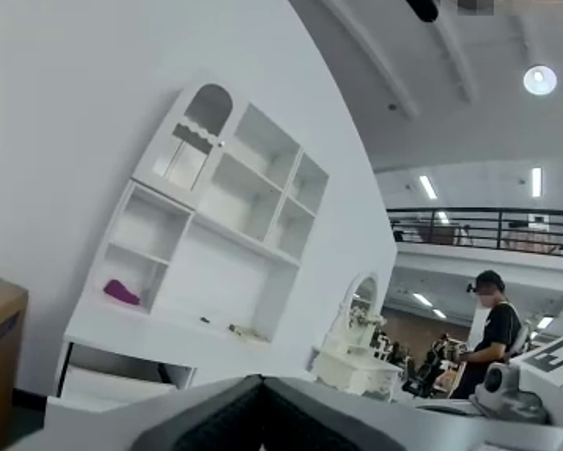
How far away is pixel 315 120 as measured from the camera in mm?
1811

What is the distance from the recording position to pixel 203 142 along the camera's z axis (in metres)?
0.995

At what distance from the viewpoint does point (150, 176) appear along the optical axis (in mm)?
852

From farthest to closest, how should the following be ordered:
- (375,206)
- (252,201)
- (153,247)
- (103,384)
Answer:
(375,206)
(252,201)
(153,247)
(103,384)

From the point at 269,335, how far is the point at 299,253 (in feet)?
1.686

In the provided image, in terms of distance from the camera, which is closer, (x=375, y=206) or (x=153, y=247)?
(x=153, y=247)

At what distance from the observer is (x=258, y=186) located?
1.307 metres

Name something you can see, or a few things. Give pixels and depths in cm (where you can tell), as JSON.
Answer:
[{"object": "shelved table", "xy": [216, 234]}, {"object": "open drawer", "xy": [99, 377], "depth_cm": 46.9}]

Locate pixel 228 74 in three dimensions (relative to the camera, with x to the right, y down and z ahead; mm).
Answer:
(-303, -931, 1338)

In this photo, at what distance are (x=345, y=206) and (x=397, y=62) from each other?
14.692ft

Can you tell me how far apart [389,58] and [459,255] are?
13.506ft

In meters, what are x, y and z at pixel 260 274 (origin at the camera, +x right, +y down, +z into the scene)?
(-0.133, 0.306, 1.465)

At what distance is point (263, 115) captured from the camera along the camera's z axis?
1223 mm

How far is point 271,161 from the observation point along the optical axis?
1.537m

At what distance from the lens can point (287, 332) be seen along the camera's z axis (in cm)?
157.9

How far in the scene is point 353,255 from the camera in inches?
82.97

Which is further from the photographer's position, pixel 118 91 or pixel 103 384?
pixel 118 91

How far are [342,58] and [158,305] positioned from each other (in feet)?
17.873
